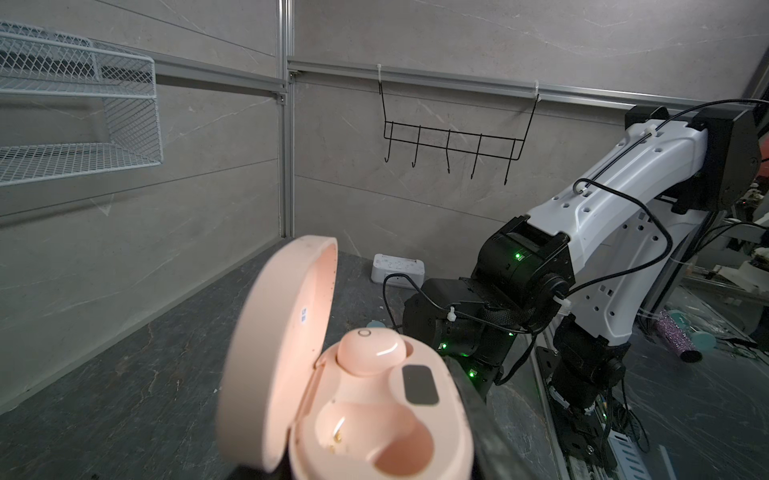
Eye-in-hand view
Operator: Estimate the camera's range to the peach oval charging case. Report lengths in cm. Use a full sentence.
Robot: The distance between the camera and the peach oval charging case comes out to 7 cm.
Operator: Tell me the distance from the viewpoint to the peach bud. Report lengths in cm. Use a full sentence.
Robot: The z-distance from the camera to the peach bud is 8 cm.
Operator: Roughly how long would you say the peach bud is? Report lengths in cm. Use a full sentence.
Robot: The longest visible dimension of the peach bud is 2 cm.
